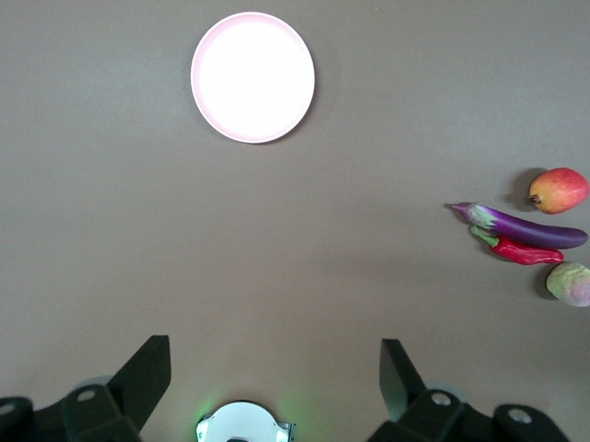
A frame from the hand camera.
[request] Between the pink plate at <253, 77> and point <72, 322>, what's closest to the camera?
[reply] pink plate at <253, 77>
[request] The pink plate at <253, 77> is how far from point <44, 427> (centimeters)? Leave out the unit.
[reply] 57
[request] Is point <96, 345> more remote from the camera than point <550, 57>? Reply YES or NO.
[reply] YES
[request] Estimate how far point <403, 29> lies from point <550, 57> in the physical scene. Report lengths in centimeters. Leave out the unit.
[reply] 25
[request] Depth to point <427, 306>, please. Report lengths in centimeters. Leave out the unit.
[reply] 68
